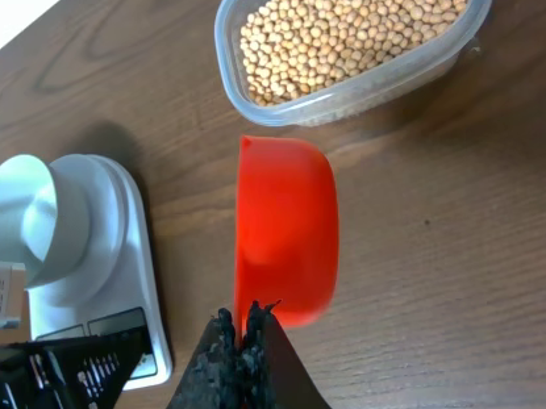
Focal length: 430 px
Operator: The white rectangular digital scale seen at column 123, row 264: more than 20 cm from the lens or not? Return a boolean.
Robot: true
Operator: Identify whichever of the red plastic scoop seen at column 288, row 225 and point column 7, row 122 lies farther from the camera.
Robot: point column 7, row 122
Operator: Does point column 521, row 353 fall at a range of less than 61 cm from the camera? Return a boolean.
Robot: true
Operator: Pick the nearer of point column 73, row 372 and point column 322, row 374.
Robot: point column 73, row 372
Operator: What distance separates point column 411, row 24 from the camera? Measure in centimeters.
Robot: 25.9 cm
